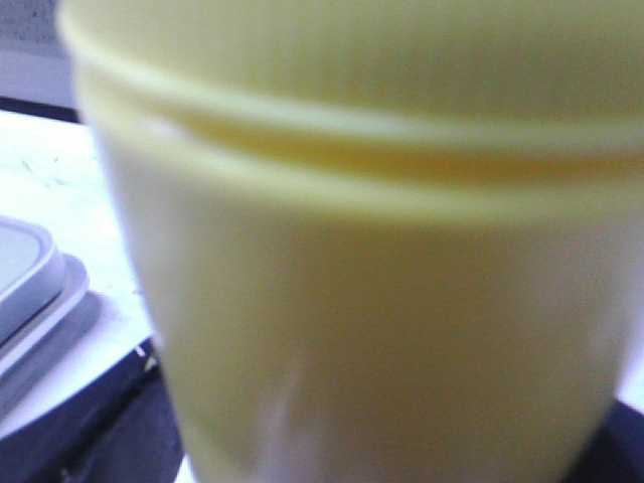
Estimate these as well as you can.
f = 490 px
How far from the camera would you say the bottle at column 382, row 303 is in inches? Digits only.
3.4

For point column 150, row 352 and the scale at column 35, row 292, which is farther from the camera?
scale at column 35, row 292

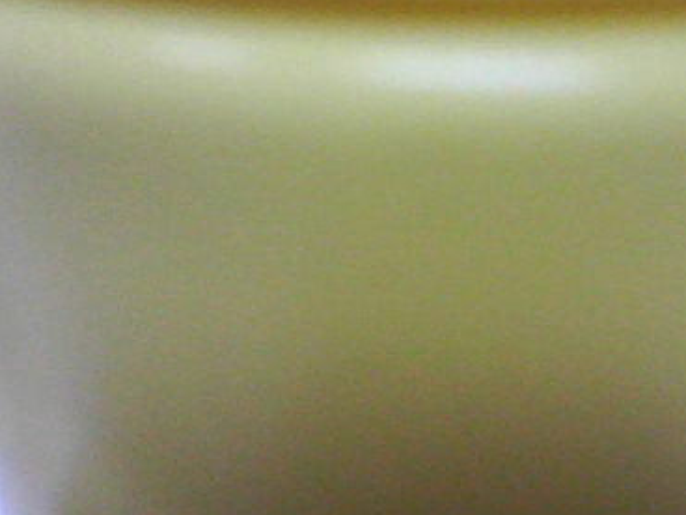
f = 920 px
How far from the camera would you say the seasoning at column 435, row 314 is in inches? Digits only.
3.3

For point column 664, row 288 and point column 375, row 433, which is farther from the camera?
point column 664, row 288

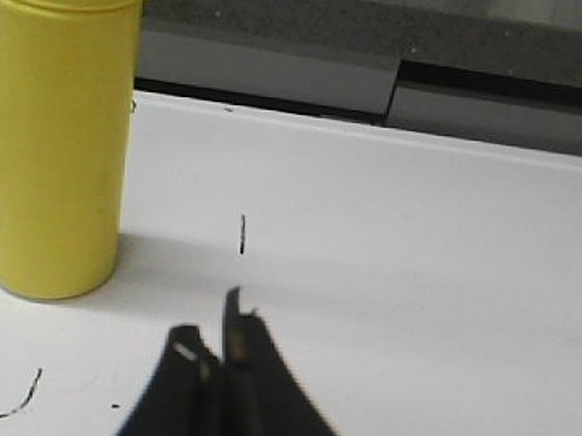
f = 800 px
How far from the camera would you say point column 448, row 383 is in inches? Digits only.
15.0

For point column 495, row 156 and the bottle at column 59, row 104, which is farther from the camera?
point column 495, row 156

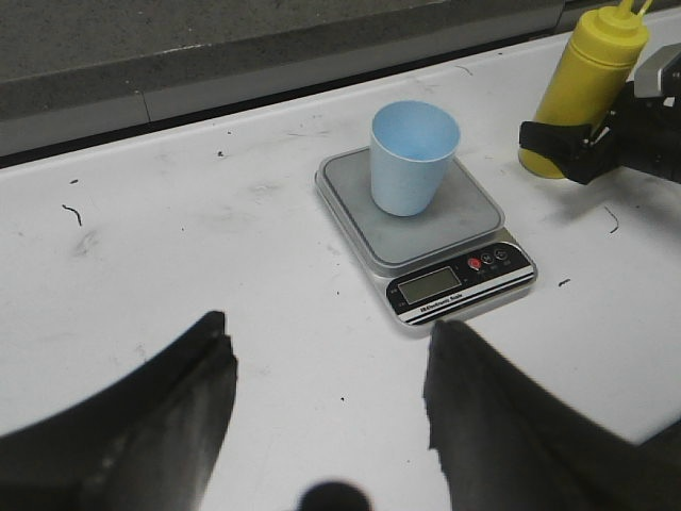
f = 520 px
How far from the camera would you say the scale at column 448, row 281 is in inches? Digits only.
18.1

For the upright bottle at column 590, row 85 and point column 562, row 415, which is farther from the camera?
upright bottle at column 590, row 85

